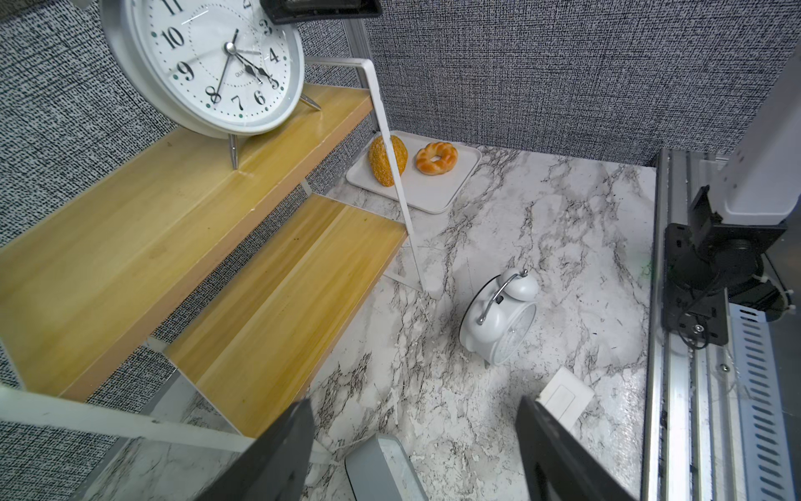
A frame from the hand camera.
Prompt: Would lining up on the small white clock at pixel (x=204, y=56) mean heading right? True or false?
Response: False

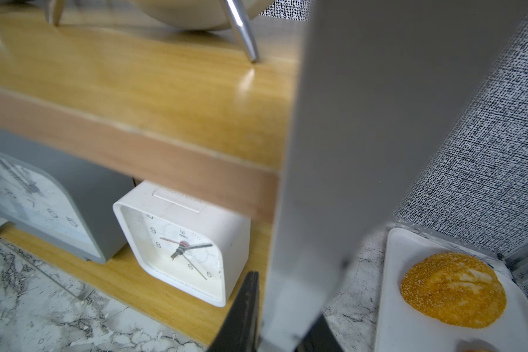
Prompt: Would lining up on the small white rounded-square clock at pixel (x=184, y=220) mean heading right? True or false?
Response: False

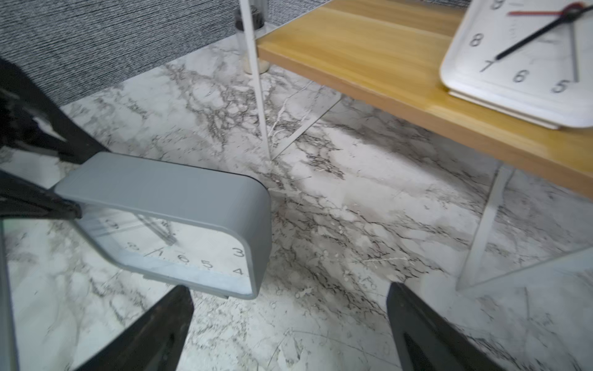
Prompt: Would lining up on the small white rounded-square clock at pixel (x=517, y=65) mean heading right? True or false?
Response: True

